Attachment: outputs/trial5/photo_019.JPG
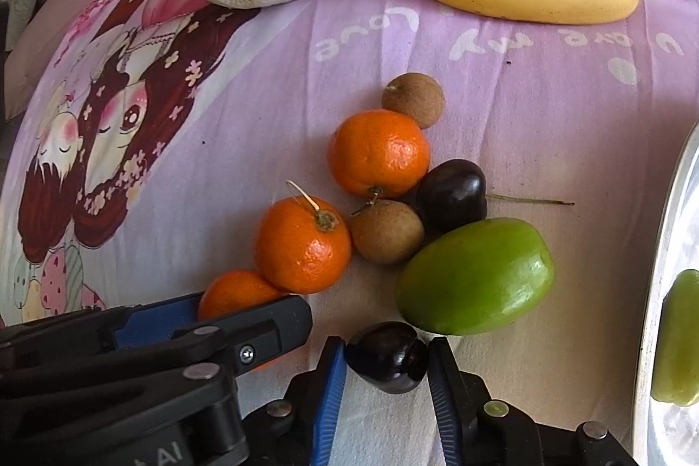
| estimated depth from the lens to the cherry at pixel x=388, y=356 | 4.2 inches |
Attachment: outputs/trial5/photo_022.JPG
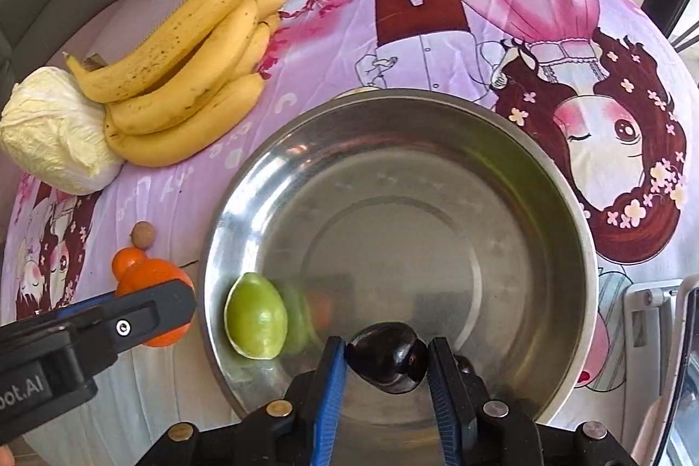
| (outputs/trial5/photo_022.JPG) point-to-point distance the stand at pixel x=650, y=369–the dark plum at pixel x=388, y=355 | 7.1 inches |
